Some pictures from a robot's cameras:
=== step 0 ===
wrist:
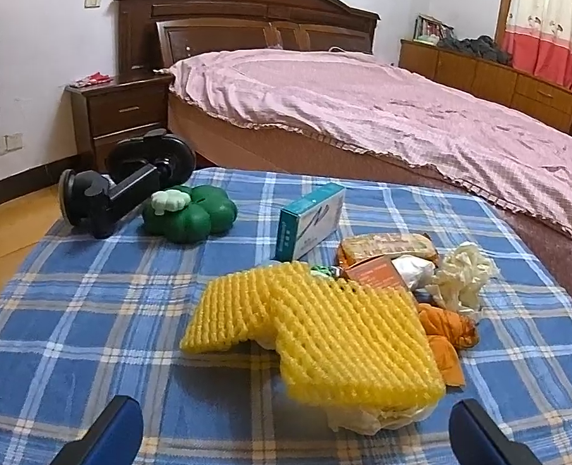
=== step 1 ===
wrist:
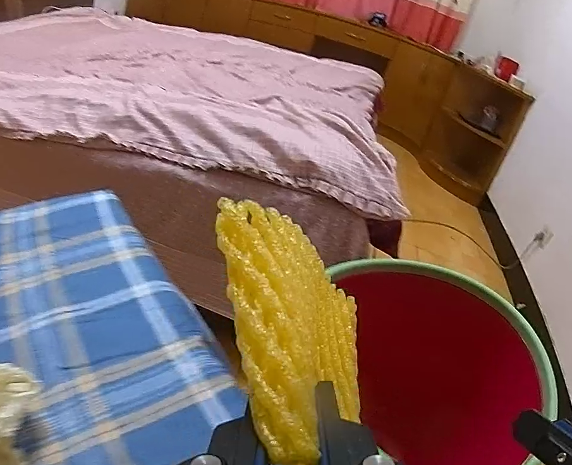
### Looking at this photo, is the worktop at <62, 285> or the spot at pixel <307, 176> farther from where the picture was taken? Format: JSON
{"answer": "spot at pixel <307, 176>"}

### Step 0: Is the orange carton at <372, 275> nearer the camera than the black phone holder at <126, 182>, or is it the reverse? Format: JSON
{"answer": "orange carton"}

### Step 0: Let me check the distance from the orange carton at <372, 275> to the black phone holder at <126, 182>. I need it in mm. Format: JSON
{"answer_mm": 272}

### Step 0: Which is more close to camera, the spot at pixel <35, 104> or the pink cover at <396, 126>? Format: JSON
{"answer": "pink cover at <396, 126>"}

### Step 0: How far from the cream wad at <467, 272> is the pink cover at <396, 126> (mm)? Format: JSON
{"answer_mm": 890}

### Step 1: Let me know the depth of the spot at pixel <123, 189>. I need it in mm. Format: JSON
{"answer_mm": 743}

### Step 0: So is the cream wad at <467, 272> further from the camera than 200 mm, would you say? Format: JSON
{"answer": true}

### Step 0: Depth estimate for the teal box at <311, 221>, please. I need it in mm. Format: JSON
{"answer_mm": 343}

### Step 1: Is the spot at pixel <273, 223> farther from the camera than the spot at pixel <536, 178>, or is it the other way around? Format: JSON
{"answer": "spot at pixel <536, 178>"}

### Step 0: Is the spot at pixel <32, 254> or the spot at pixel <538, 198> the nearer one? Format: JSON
{"answer": "spot at pixel <32, 254>"}

